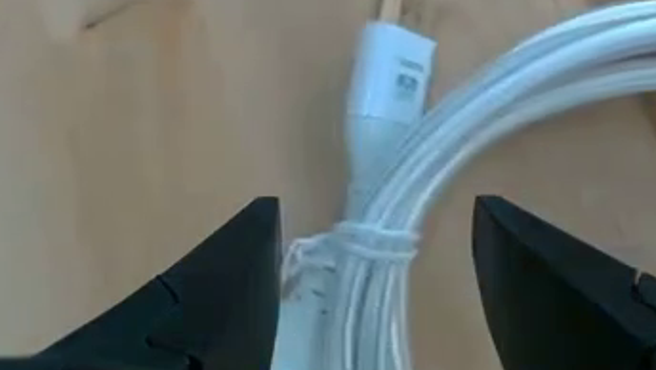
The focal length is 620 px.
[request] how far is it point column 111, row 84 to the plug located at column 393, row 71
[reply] About 7.8 centimetres apart.
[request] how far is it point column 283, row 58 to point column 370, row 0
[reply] About 2.6 centimetres apart.
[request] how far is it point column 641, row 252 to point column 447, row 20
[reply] About 6.8 centimetres apart.
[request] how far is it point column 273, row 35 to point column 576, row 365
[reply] About 11.1 centimetres apart.
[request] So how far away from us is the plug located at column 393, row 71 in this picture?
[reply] 14.4 centimetres or so.
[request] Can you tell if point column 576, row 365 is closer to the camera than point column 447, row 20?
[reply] Yes.
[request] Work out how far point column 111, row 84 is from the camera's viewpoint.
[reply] 16.7 centimetres or so.
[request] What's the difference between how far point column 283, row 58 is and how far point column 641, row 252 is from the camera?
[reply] Looks like 2.3 centimetres.
